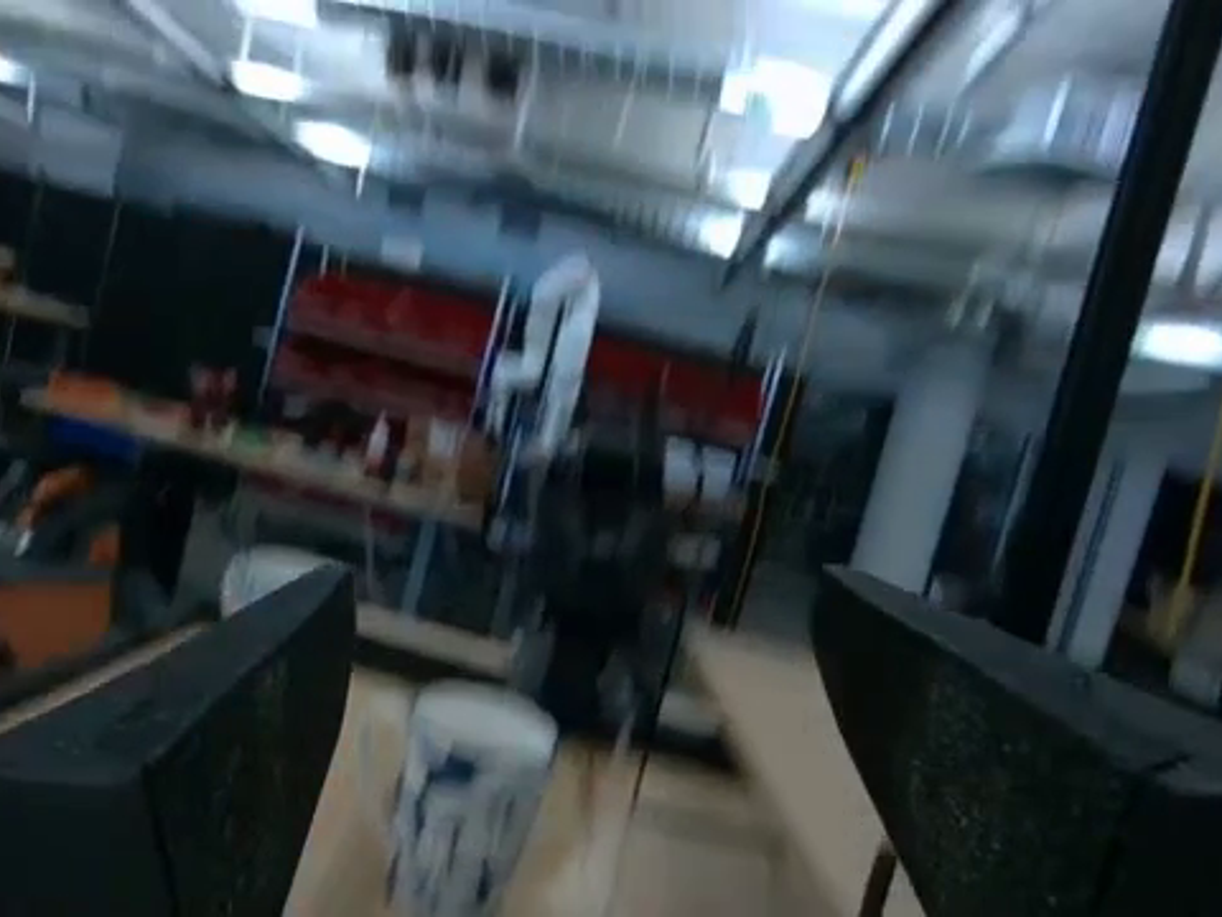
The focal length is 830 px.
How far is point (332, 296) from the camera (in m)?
3.953
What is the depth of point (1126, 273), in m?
0.674
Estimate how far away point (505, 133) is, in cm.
396.9
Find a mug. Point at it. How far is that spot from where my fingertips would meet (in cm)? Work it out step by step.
Where the fingertips would meet: pixel (599, 611), depth: about 11.0 cm
Mug: pixel (479, 737), depth: about 43.9 cm
Forward = object depth - fingertip depth = 43.9 - 11.0 = 32.9 cm
Right of the fingertips: about -3.3 cm
Down from the fingertips: about 12.4 cm
Total distance = sqrt(forward^2 + right^2 + down^2) = sqrt(32.9^2 + (-3.3)^2 + 12.4^2) = 35.3 cm
